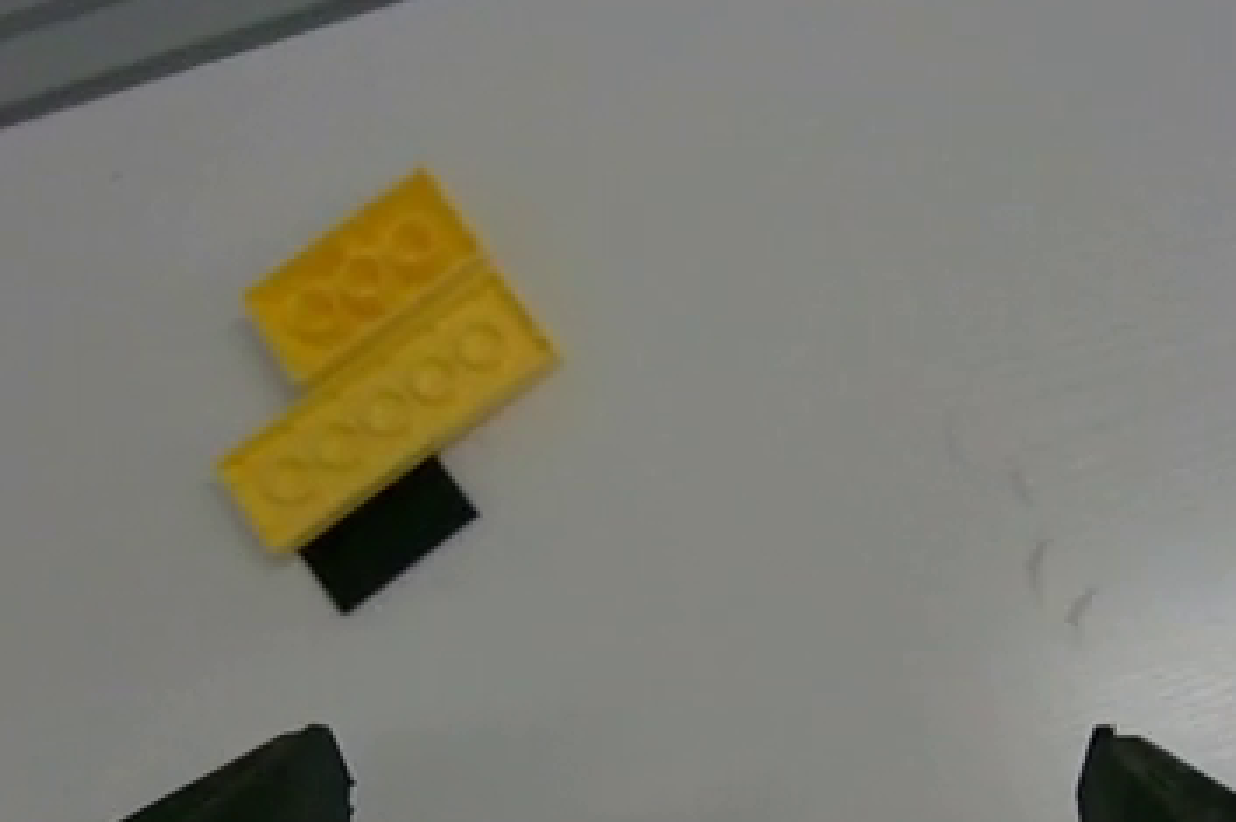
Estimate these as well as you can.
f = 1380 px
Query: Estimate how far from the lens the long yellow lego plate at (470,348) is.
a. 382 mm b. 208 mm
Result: a
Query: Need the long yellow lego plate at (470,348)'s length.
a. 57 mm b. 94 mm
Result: b
